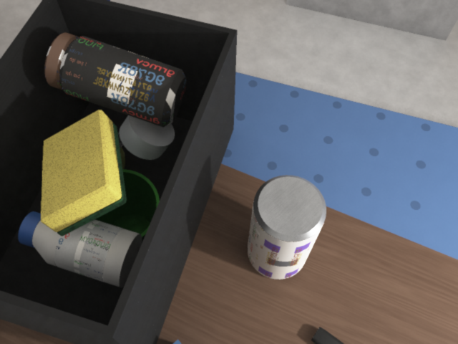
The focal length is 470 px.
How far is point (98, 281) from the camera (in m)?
0.51
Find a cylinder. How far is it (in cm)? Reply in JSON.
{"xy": [145, 137], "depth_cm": 47.7}
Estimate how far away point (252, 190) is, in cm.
56.4
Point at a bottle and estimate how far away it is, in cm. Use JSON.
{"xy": [84, 248], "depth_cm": 39.0}
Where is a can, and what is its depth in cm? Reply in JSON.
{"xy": [284, 225], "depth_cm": 41.1}
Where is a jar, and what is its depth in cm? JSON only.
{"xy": [115, 79], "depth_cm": 44.0}
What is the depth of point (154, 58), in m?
0.52
